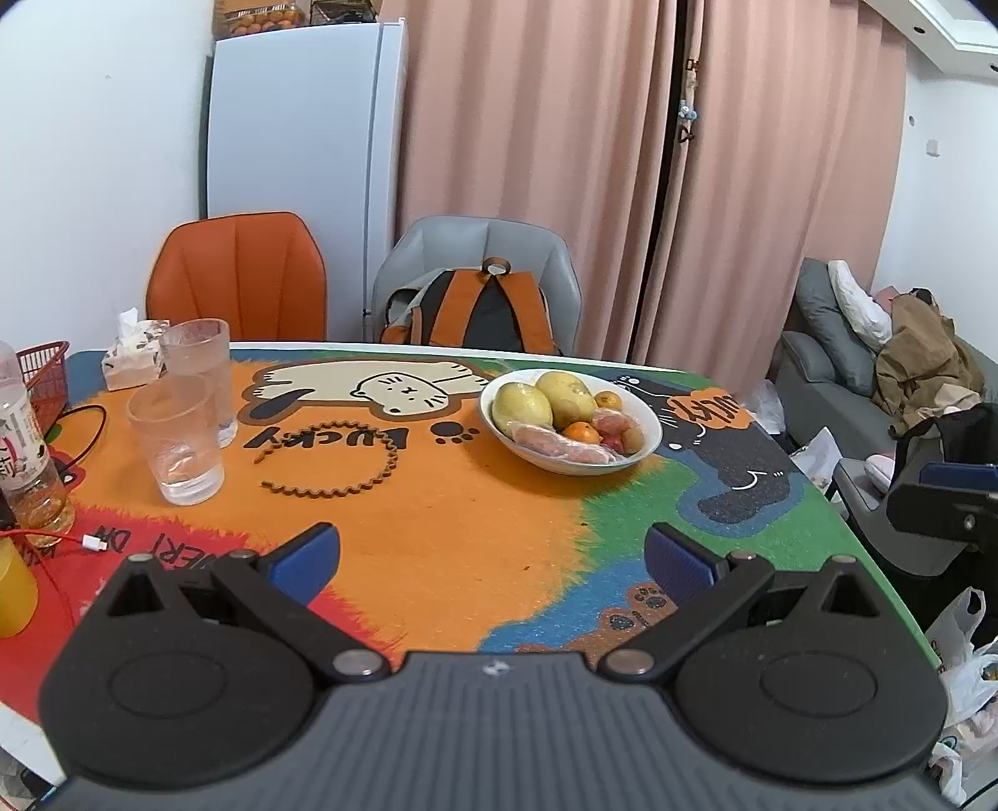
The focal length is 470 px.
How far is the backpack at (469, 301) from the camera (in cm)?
102.7
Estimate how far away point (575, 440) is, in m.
0.468
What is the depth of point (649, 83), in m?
1.329
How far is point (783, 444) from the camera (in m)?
1.846
